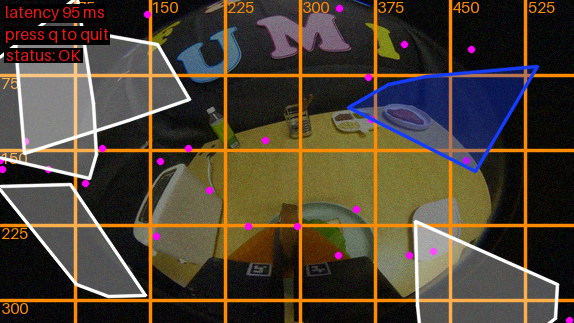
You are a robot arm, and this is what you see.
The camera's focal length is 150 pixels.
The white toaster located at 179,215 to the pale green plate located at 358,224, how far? 30.5 centimeters.
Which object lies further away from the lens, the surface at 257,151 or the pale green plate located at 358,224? The surface at 257,151.
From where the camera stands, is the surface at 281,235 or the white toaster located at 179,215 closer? The surface at 281,235.
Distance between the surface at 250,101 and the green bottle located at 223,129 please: 22.2 centimeters.
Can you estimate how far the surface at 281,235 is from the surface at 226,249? 23.5 centimeters.
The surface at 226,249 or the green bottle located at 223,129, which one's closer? The surface at 226,249.
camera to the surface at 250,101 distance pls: 59.8 centimeters.
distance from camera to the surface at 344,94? 56.6 centimeters.
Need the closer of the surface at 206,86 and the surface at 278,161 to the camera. The surface at 278,161.
